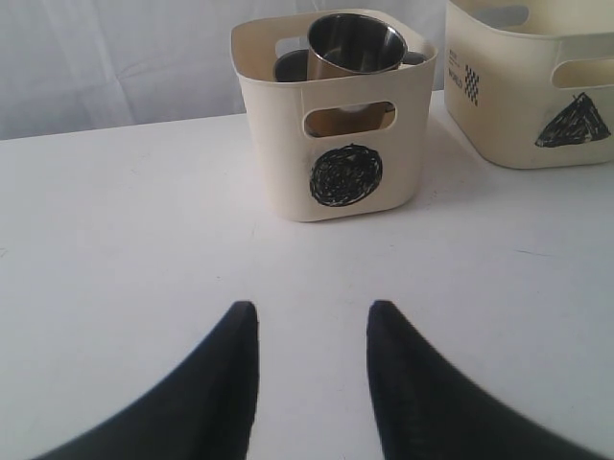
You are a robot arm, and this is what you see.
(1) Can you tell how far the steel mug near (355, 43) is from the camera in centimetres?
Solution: roughly 54.7 cm
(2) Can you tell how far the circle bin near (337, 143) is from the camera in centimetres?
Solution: roughly 44.3 cm
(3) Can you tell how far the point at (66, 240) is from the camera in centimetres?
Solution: roughly 51.3 cm
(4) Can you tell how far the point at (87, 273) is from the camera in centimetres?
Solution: roughly 46.1 cm
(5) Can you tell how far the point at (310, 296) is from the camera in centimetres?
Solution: roughly 40.9 cm
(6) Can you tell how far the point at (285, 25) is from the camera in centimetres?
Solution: roughly 59.8 cm
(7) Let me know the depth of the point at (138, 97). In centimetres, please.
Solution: roughly 78.6 cm
